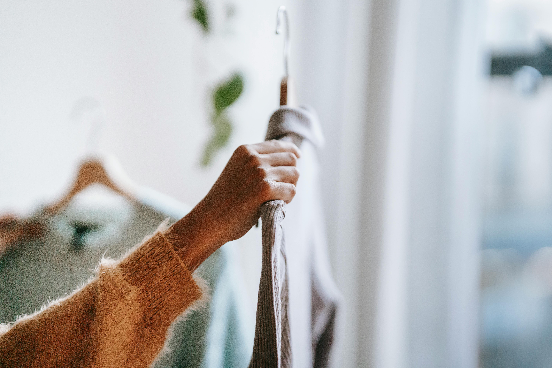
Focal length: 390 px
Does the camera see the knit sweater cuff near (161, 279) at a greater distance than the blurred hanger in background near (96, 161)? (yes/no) No
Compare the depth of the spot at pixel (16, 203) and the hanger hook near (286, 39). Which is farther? The hanger hook near (286, 39)
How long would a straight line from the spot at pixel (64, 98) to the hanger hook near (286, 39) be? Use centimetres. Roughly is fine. 29 cm
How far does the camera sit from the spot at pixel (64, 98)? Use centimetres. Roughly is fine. 45 cm
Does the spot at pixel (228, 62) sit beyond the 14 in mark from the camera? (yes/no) Yes
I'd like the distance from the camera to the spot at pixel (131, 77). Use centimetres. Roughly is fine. 53 cm
